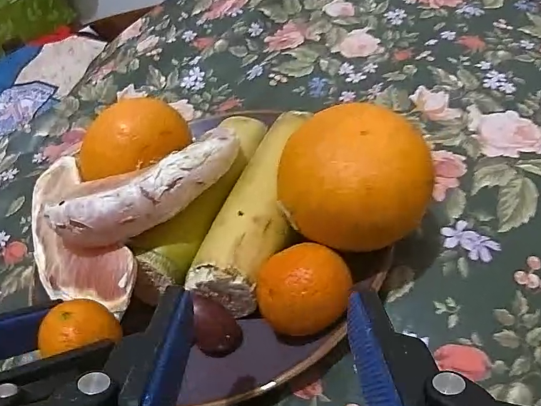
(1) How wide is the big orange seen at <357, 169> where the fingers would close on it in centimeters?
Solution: 6.1 centimeters
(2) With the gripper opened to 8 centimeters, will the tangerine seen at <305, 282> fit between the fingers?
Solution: yep
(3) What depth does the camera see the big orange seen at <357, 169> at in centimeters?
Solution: 15.7 centimeters
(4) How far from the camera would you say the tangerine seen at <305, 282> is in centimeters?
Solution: 15.7 centimeters
